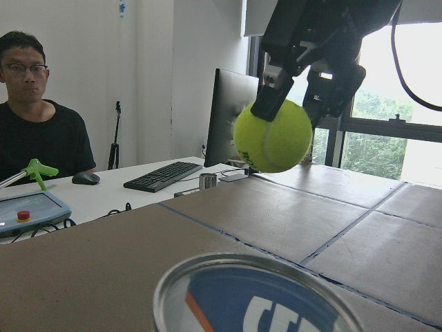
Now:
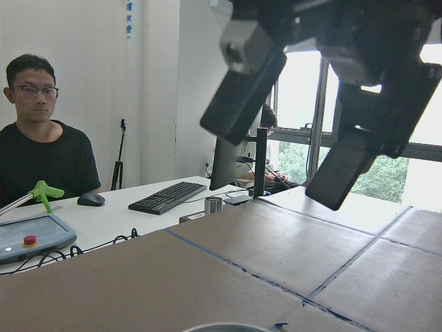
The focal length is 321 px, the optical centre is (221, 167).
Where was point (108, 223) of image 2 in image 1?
[103, 200]
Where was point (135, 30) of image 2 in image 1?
[129, 9]
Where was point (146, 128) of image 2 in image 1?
[141, 110]
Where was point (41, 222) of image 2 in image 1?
[35, 199]
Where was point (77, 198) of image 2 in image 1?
[71, 177]
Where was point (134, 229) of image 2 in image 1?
[128, 204]
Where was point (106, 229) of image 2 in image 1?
[100, 206]
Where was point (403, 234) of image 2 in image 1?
[397, 207]
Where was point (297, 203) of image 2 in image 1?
[292, 179]
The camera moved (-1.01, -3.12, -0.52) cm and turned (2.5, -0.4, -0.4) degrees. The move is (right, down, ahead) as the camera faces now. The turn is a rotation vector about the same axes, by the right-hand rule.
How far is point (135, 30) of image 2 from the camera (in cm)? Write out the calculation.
Match in image 1: (129, 9)
Lens distortion: small
Without the rotation = (129, 9) rotated by (-2.5, 0.4, 0.4) degrees = (134, 26)
Disparity in y = 26 − 30 = -4 px, too small to triangulate
Depth ≈ 247.1 cm
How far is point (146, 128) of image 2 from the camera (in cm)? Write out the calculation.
Match in image 1: (141, 110)
Lens distortion: small
Without the rotation = (141, 110) rotated by (-2.5, 0.4, 0.4) degrees = (144, 124)
Disparity in y = 124 − 128 = -4 px, too small to triangulate
Depth ≈ 263.2 cm
